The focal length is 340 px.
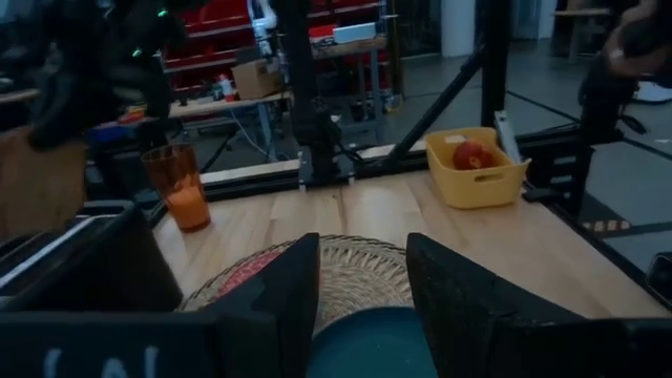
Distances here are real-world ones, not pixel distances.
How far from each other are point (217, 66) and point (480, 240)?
4.25 metres

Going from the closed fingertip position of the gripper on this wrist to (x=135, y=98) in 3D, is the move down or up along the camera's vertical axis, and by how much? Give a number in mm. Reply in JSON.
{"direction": "up", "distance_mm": 111}

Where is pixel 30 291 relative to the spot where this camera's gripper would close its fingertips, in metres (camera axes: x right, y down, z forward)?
(-0.274, 0.066, 0.180)

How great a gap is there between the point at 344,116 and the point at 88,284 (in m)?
3.47

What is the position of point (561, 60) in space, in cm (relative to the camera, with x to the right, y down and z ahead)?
(349.0, -206.2, 526.4)

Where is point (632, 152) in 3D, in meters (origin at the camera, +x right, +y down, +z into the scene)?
(2.226, -0.298, 2.542)

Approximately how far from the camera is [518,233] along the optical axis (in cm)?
51.0

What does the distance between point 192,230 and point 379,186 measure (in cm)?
38.6

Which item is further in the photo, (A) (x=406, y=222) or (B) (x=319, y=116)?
(B) (x=319, y=116)

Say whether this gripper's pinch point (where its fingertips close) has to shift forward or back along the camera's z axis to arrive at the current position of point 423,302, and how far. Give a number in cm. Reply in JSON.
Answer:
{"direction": "back", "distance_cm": 1.8}

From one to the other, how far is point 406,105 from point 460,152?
13.349 feet

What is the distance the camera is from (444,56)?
246.85 inches

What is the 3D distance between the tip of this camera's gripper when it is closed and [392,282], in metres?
0.36

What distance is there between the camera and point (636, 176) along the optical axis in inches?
88.14

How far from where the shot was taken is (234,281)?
41.5cm

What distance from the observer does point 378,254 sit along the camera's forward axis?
503 mm

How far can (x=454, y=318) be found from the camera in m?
0.07

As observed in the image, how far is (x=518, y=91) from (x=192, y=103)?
3756mm

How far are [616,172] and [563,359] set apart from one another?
2.98 meters

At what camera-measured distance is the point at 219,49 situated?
421.6 centimetres

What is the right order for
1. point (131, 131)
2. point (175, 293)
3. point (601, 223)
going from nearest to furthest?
point (175, 293) < point (601, 223) < point (131, 131)

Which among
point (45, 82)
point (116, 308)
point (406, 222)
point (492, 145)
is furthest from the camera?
point (492, 145)

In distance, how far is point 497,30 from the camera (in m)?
0.63

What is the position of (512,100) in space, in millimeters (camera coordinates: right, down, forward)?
(2060, -1083, 3983)

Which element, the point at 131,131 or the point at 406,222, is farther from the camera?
the point at 131,131

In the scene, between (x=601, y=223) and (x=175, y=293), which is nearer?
(x=175, y=293)

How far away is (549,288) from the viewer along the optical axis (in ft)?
1.34
